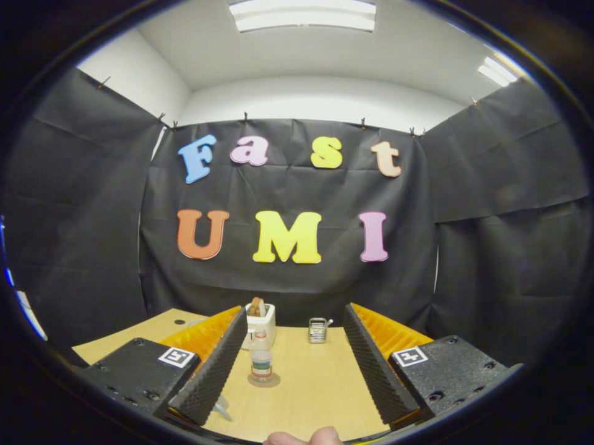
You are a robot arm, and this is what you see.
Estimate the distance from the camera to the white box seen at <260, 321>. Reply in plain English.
The depth is 61.3 cm.
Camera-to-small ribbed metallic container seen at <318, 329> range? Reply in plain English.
71.3 cm or so.
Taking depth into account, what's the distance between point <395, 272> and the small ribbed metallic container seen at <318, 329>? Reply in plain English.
Roughly 55.3 cm in a straight line.
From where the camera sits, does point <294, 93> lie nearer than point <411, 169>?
No
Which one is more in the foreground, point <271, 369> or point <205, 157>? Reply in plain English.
That would be point <271, 369>.
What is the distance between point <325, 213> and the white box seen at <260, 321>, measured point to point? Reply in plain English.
The distance is about 69.8 cm.
